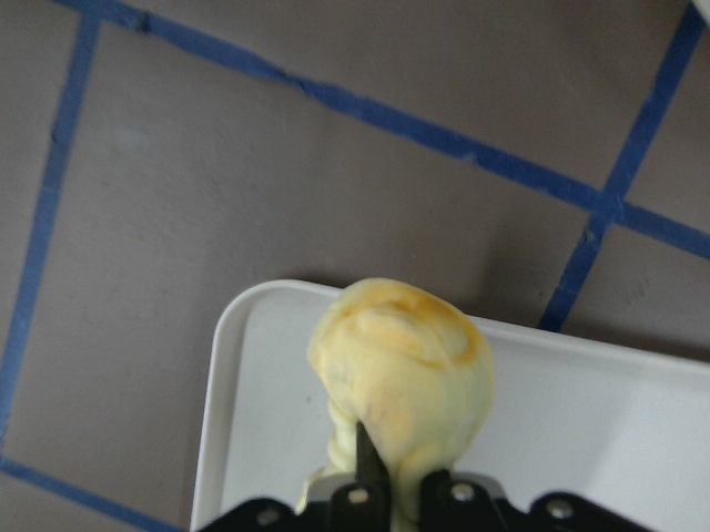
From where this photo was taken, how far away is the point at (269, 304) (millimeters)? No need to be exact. ~236 millimetres
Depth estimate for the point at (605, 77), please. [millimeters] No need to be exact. ~208 millimetres
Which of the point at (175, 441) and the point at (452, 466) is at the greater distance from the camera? the point at (175, 441)
